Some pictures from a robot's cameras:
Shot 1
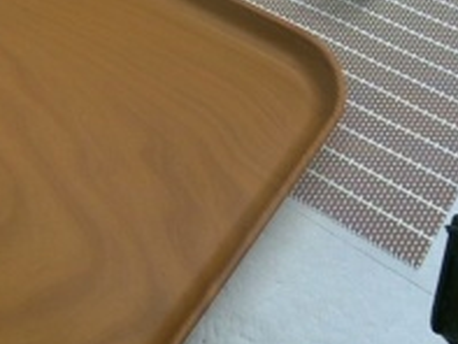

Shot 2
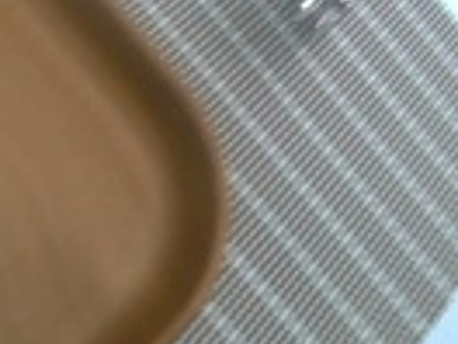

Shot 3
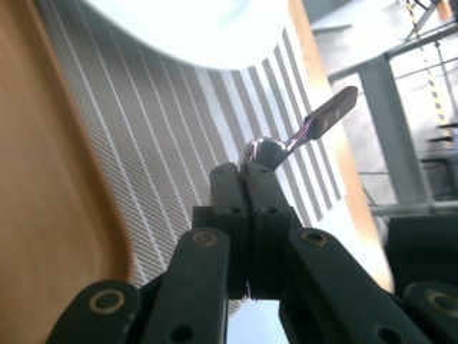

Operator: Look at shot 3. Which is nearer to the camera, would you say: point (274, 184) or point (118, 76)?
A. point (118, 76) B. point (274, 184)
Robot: B.
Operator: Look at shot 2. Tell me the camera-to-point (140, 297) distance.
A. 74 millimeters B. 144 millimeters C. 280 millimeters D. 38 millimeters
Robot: B.
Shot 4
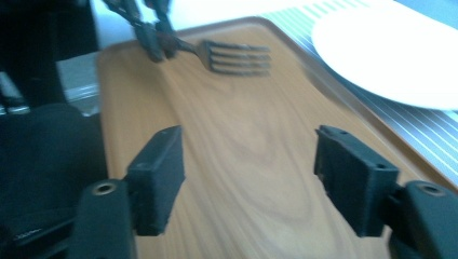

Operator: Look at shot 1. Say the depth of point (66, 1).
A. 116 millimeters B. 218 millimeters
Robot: B.
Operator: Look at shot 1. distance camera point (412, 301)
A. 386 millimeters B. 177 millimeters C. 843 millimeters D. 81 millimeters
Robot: B.
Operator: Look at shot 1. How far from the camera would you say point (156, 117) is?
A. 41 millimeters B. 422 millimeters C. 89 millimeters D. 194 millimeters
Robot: D.
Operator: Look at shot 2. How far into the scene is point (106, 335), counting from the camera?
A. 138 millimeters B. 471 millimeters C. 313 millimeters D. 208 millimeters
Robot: A.
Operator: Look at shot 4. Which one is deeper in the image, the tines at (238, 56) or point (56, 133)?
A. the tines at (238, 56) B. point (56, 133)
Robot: A.
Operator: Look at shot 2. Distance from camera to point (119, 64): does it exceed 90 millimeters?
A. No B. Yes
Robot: B.
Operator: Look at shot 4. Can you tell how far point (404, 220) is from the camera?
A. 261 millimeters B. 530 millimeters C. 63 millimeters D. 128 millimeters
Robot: C.
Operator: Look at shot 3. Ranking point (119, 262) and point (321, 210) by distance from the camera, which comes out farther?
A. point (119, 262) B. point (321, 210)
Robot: B.
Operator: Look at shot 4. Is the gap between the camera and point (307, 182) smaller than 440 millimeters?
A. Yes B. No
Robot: A.
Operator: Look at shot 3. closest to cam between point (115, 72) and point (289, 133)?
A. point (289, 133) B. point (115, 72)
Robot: B.
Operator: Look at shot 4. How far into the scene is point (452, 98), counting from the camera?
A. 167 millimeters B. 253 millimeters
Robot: B.
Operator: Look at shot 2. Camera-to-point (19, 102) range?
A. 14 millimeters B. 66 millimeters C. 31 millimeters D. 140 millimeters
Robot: D.
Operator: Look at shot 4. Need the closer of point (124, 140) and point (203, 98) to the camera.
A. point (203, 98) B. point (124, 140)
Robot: B.
